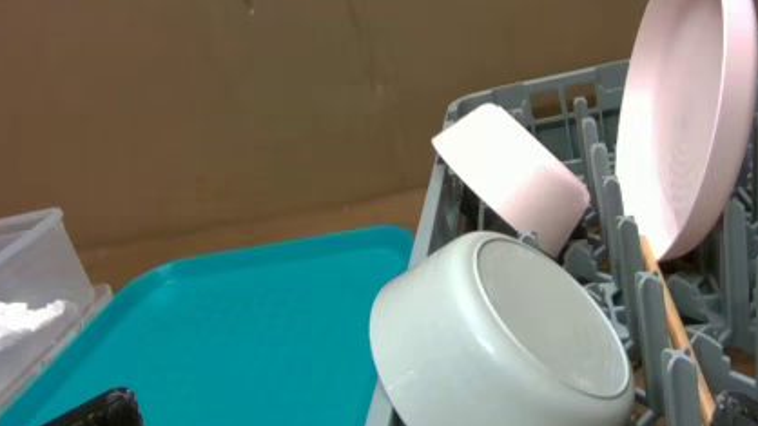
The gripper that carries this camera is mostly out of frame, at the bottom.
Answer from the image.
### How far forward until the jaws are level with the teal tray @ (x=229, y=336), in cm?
Approximately 32.0 cm.

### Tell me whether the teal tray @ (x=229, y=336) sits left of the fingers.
Yes.

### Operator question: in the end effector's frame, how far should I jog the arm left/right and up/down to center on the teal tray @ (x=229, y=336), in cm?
16.0 cm to the left, 22.5 cm down.

